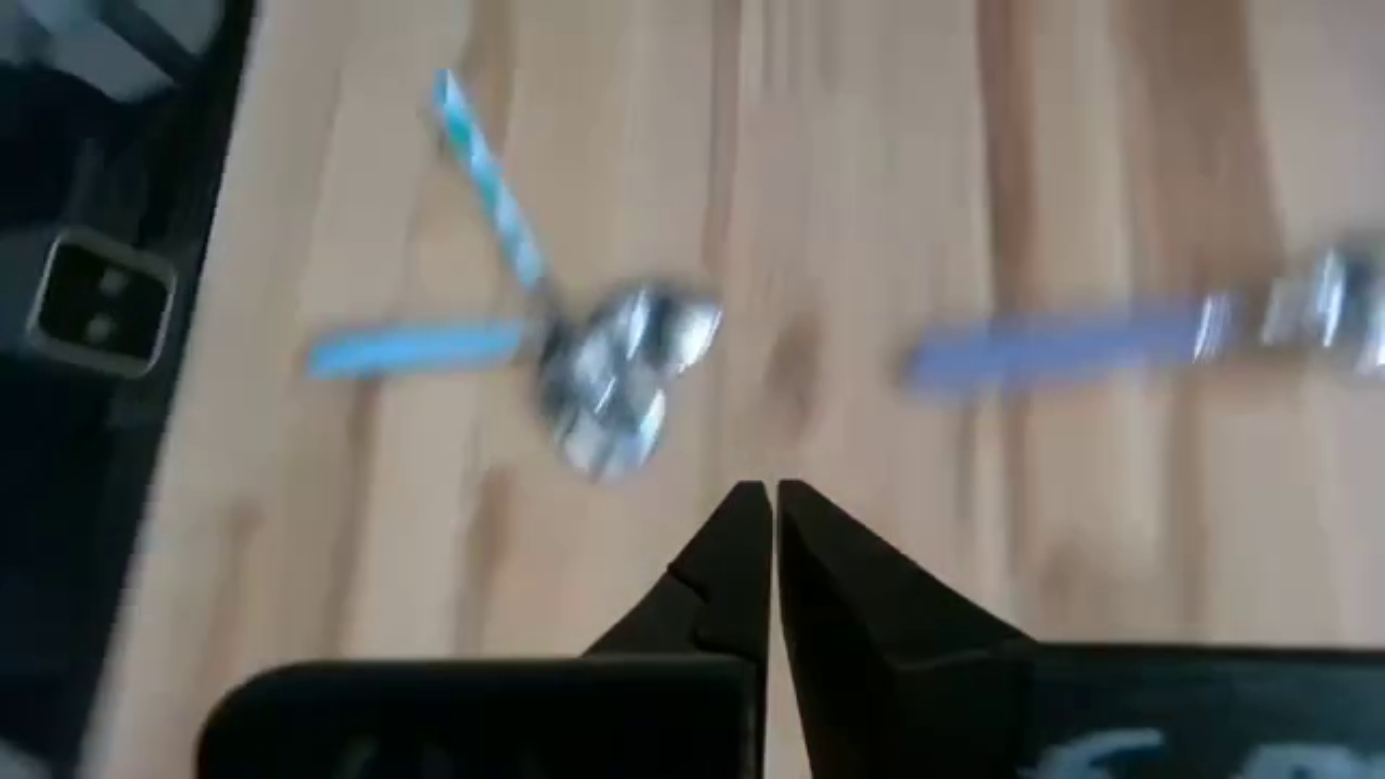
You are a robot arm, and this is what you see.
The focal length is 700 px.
The purple handle at (1007, 355) width? Answer: 2 centimetres.
Sanity check: how long is the purple handle at (1007, 355) really? Answer: 9 centimetres.
Tell which is farther away: the pale blue spoon handle at (464, 345) or the purple handle at (1007, 355). Answer: The pale blue spoon handle.
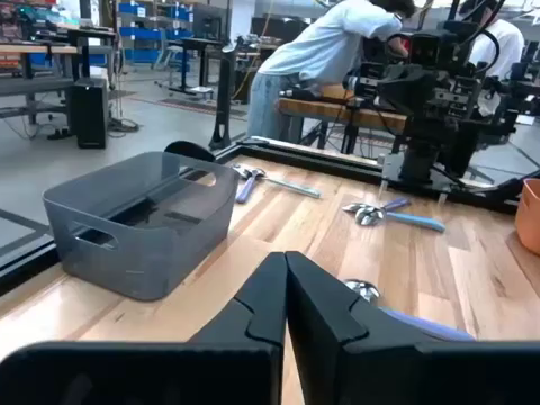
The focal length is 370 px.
The grey bin at (141, 214) width? Answer: 19 centimetres.
Tell which is farther away: the grey bin at (141, 214) or the light blue handle at (428, 223). Answer: The light blue handle.
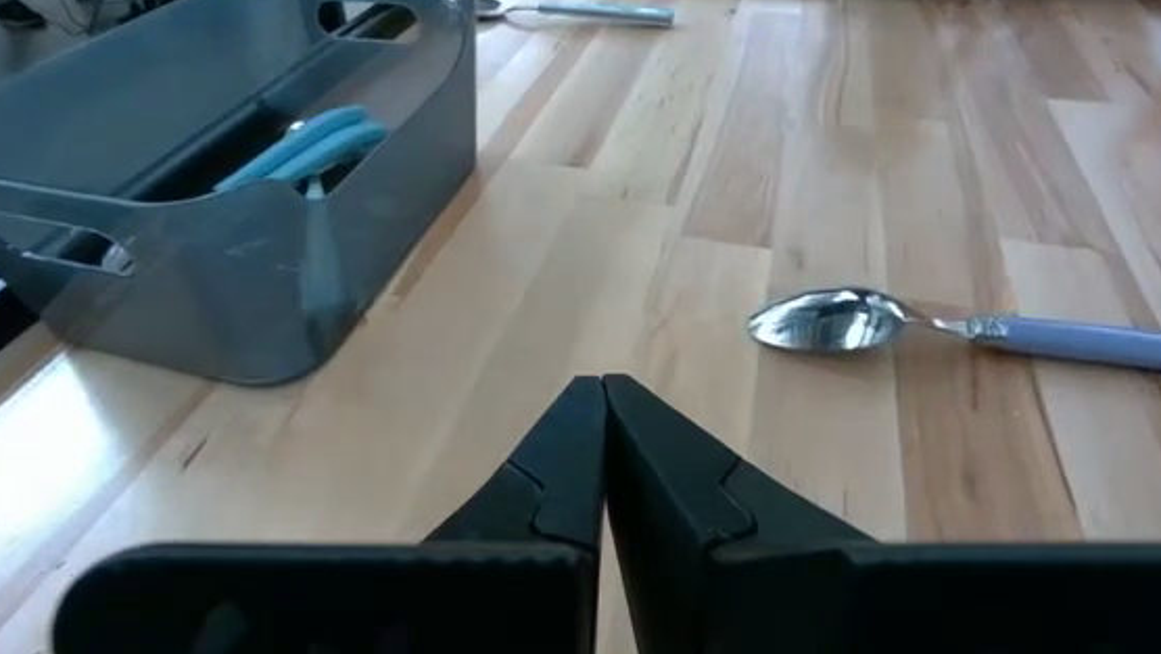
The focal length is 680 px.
Tell which is farther away: the grey bin at (84, 155) or the spoon at (848, 318). Answer: The grey bin.
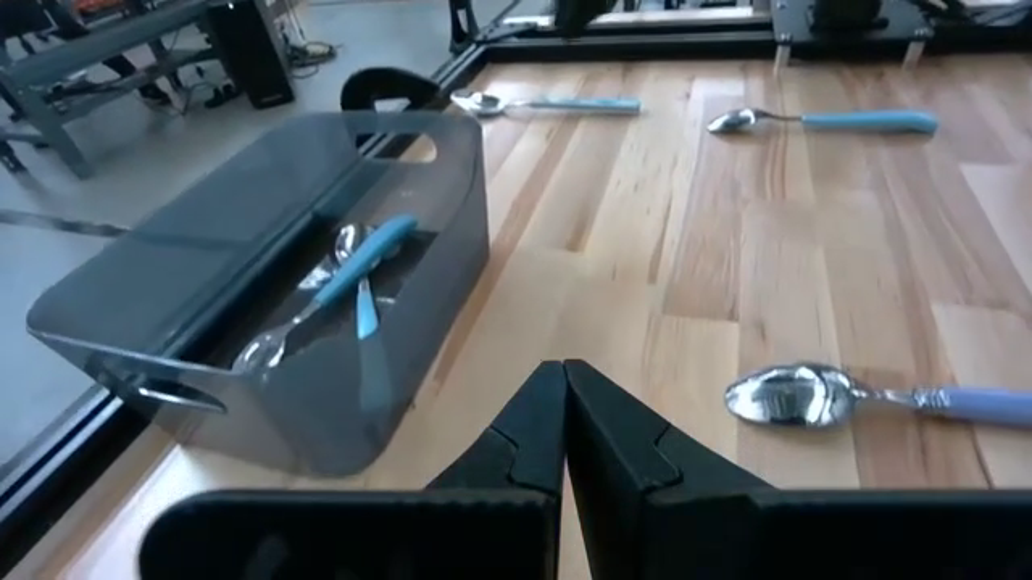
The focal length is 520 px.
Tell which is farther away: the grey bin at (187, 284) or the light blue handle at (919, 121). Answer: The light blue handle.
